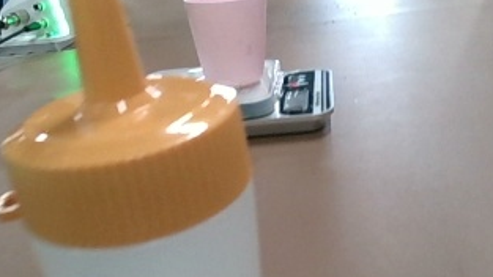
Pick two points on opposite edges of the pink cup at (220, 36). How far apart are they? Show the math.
Physical size ≈ 6.6 cm
Edge pixels: (192, 36), (265, 36)
Size in the image = 265 - 192 = 73 px
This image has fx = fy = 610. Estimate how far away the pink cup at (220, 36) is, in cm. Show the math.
Depth = focal length · physical size / size in the image = 610 · 6.6 / 73 = 55.2 cm
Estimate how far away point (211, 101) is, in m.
0.13
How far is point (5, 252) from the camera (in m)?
0.41
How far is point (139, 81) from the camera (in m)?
0.13
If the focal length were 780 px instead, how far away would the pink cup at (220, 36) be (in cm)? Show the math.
Depth = focal length · physical size / size in the image = 780 · 6.6 / 73 = 70.5 cm
